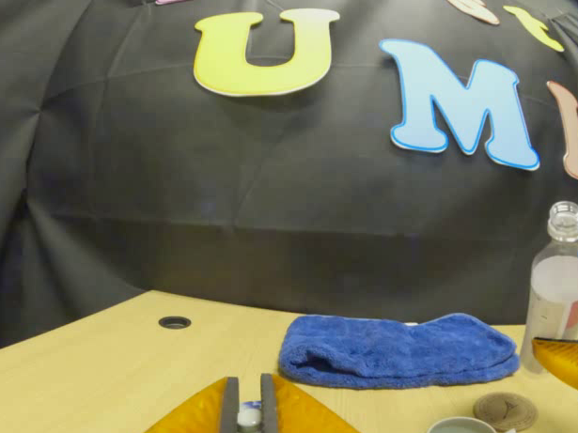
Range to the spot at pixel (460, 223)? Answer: 545 mm
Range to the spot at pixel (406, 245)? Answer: 563 mm
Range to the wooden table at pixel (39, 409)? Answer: 143 mm
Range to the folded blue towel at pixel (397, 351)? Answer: 356 mm
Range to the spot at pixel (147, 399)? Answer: 221 mm
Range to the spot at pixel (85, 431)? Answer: 142 mm
